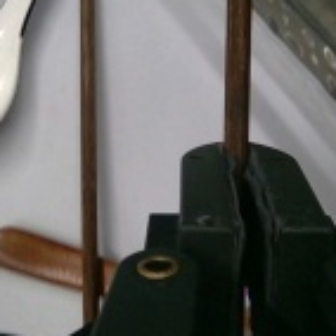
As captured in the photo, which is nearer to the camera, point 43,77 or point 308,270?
point 308,270

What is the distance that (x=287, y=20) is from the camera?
0.645 feet

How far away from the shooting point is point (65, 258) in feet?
0.62

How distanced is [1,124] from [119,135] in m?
0.06

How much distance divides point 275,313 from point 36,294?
13.5cm

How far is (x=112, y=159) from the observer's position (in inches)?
8.19

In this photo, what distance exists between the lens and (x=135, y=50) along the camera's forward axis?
22.8 cm

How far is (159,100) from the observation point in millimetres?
215

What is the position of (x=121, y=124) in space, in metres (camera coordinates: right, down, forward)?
(-0.019, -0.018, 0.214)

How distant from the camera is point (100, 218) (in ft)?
0.65

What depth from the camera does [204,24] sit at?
227mm

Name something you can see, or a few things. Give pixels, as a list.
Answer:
- brown chopstick [239, 5]

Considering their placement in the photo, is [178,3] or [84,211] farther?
[178,3]

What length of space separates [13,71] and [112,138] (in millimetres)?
53

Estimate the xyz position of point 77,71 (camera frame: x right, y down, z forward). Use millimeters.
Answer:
(-40, -43, 229)

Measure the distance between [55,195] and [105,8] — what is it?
0.309ft

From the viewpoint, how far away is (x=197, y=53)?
22.1 centimetres

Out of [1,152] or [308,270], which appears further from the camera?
[1,152]
